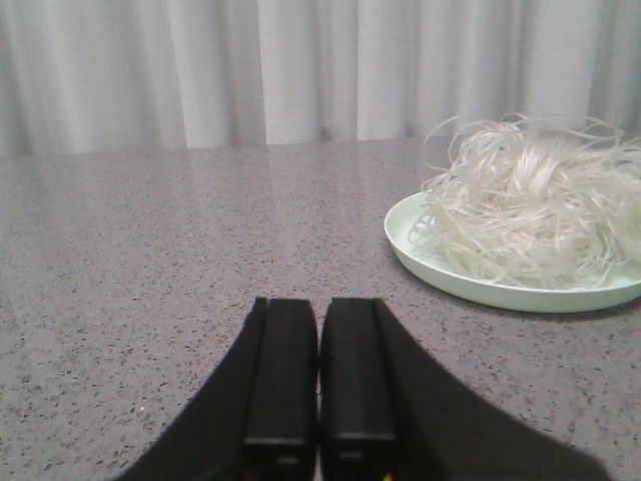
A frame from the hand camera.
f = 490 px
The z-distance from the camera to the plate at [502, 290] is 271 mm.
The z-distance from the camera to pixel [365, 56] is 658 mm.
The z-distance from the camera to pixel [108, 135] is 729 mm.
The z-distance from the camera to pixel [570, 199] is 301 mm.
The z-distance from the camera to pixel [199, 235] is 411 mm.
The z-distance from the camera to pixel [429, 202] is 357 mm.
Between pixel [361, 83] and pixel [363, 234], the lens is nearest to pixel [363, 234].
